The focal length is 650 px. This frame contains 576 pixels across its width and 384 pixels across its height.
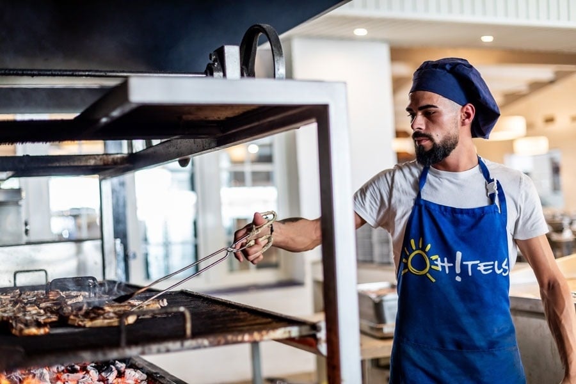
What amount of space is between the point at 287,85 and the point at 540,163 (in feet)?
48.9

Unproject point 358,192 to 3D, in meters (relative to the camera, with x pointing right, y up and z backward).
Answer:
(0.24, 0.00, -2.18)

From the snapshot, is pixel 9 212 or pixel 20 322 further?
pixel 9 212

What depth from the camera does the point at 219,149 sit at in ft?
5.51

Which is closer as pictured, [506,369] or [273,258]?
[506,369]

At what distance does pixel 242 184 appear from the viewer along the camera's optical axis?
5887 mm

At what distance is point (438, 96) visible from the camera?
2002 mm

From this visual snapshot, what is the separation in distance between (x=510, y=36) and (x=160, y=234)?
3.51m

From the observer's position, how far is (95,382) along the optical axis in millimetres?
1802

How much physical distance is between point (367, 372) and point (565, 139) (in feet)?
37.8

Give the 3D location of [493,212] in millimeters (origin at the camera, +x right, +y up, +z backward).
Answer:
(621, -63, -1947)

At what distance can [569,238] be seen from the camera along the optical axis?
8688mm

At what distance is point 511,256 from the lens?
2023 mm

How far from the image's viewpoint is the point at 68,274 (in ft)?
8.52

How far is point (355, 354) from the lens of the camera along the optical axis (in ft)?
3.57

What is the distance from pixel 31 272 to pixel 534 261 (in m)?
1.88

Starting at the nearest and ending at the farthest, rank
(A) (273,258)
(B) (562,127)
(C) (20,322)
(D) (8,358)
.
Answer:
(D) (8,358) < (C) (20,322) < (A) (273,258) < (B) (562,127)

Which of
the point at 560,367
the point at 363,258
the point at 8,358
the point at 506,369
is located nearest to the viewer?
the point at 8,358

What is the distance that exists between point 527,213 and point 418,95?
1.62 feet

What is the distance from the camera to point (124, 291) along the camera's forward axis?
83.5 inches

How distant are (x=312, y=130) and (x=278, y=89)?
14.9 feet

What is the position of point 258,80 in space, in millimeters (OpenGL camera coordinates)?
(-47, 180, -1040)

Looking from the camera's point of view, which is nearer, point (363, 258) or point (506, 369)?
point (506, 369)
